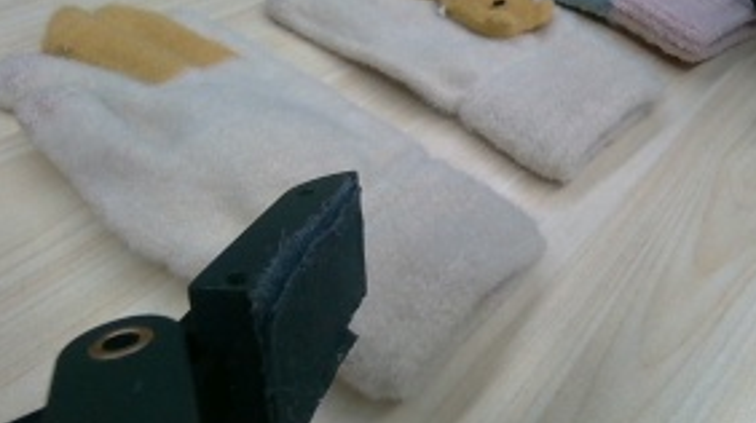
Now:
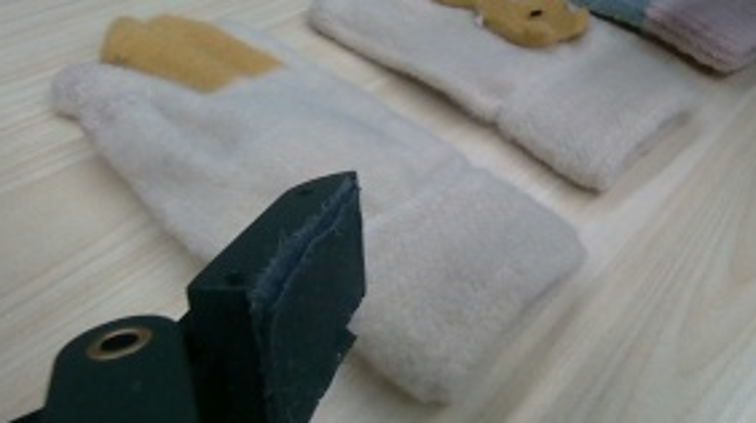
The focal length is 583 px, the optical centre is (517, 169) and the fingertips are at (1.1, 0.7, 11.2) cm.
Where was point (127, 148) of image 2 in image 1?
[66, 142]
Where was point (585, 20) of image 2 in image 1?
[550, 9]
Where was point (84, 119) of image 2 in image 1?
[21, 112]
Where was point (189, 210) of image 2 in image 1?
[130, 205]
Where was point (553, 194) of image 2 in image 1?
[514, 185]
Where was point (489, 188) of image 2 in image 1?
[447, 180]
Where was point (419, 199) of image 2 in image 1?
[374, 191]
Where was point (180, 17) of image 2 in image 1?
[130, 7]
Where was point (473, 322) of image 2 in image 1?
[424, 317]
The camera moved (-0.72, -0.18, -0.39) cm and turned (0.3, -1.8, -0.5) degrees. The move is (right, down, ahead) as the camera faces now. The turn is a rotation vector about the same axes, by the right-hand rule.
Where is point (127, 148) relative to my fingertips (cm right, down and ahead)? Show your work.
In image 1: (66, 142)
Lens distortion: small
Without the rotation = (66, 142) rotated by (-0.3, 1.8, 0.5) degrees = (95, 142)
Disparity in x = 95 − 127 = -32 px
Pixels from centre = 95 − 517 = -422 px
Depth = (focal length × move right − pixels from centre × move ahead) ÷ disparity = (583 × (-0.72) − (-422) × (-0.39)) ÷ (-32) = (-419.76 − 164.58) ÷ (-32) = -584.34 ÷ (-32) = 18.3 cm
Right of the camera ≈ -12.4 cm
Down from the camera ≈ -0.7 cm
From the fingertips = (right, down, depth) − fingertips = (-12.4, -0.7, 18.3) − (1.1, 0.7, 11.2) = (-13.5, -1.4, 7.1) cm
Between the fingers? no
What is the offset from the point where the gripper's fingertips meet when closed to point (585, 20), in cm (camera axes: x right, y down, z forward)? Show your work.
In image 1: (550, 9)
Lens distortion: small
Without the rotation = (550, 9) rotated by (-0.3, 1.8, 0.5) degrees = (570, 12)
Disparity in x = 570 − 585 = -15 px
Pixels from centre = 570 − 517 = 53 px
Depth = (focal length × move right − pixels from centre × move ahead) ÷ disparity = (583 × (-0.72) − 53 × (-0.39)) ÷ (-15) = (-419.76 − (-20.67)) ÷ (-15) = -399.09 ÷ (-15) = 26.6 cm
Right of the camera = (x − centre x) × depth ÷ focal length = (585 − 517) × 26.6 ÷ 583 = 3.1 cm
Down from the camera = (y − centre y) × depth ÷ focal length = (20 − 169) × 26.6 ÷ 583 = -6.8 cm
From the fingertips = (right, down, depth) − fingertips = (3.1, -6.8, 26.6) − (1.1, 0.7, 11.2) = (2.0, -7.5, 15.4) cm
Between the fingers? no
